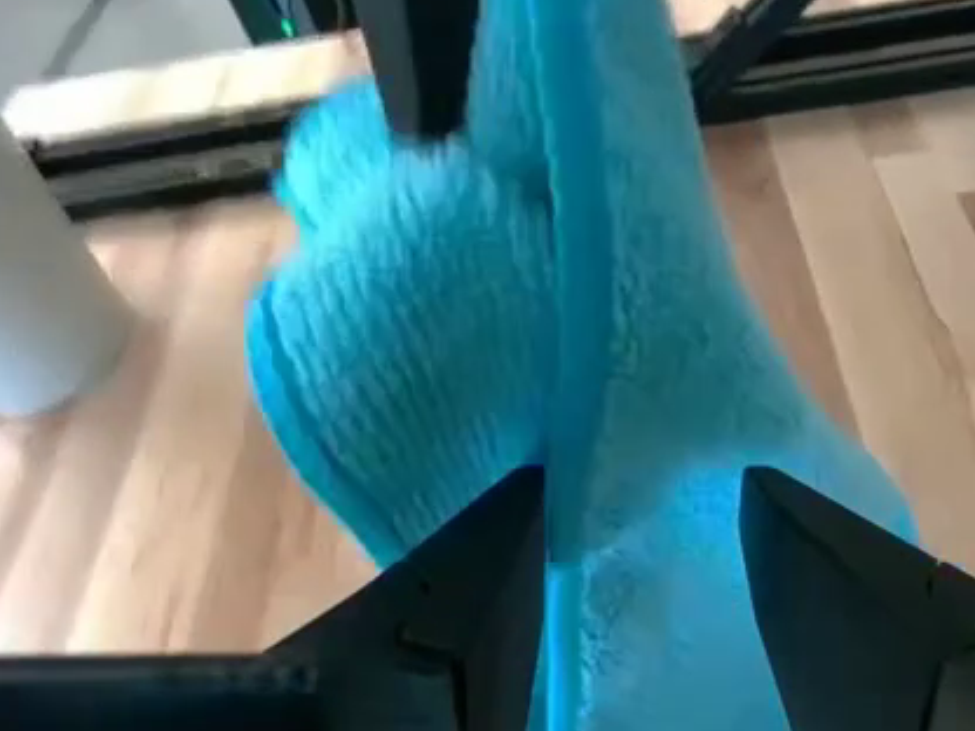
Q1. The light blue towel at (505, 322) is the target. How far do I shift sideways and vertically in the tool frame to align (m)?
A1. left by 0.022, up by 0.024

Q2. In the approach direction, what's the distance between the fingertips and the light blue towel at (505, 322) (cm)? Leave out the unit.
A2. 1.2

